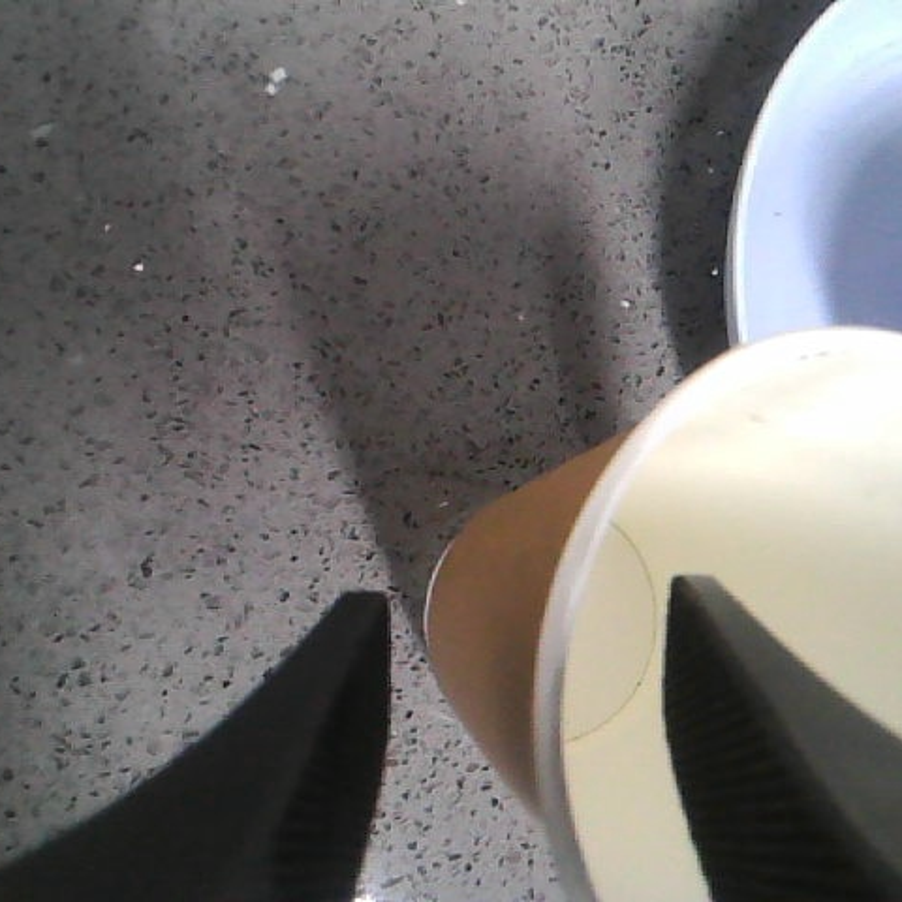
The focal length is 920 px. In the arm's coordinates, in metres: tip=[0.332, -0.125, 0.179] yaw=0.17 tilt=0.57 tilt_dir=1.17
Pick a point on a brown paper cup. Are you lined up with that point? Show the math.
Brown paper cup: pixel (466, 634)
Going straight down, the gripper lands at: (529, 640)
Offset right in the picture ~ 0.003 m
Offset up in the picture ~ -0.005 m
Picture right, in the arm's axes = (cos(yaw), sin(yaw)) = (cos(0.17), sin(0.17)) = (0.986, 0.169)
Picture up, in the arm's axes = (-sin(yaw), cos(yaw)) = (-0.169, 0.986)
Move = offset right * picture right + offset up * picture up = 0.003 * (0.986, 0.169) + (-0.005) * (-0.169, 0.986) = (0.004, -0.004) m
Target = tip + move = (0.332, -0.125) + (0.004, -0.004) = (0.336, -0.129) m
Distance to move = sqrt(0.004**2 + (-0.004)**2) = 0.006 m
Lined up (within 0.02 m)? 0.006 < 0.02, so yes
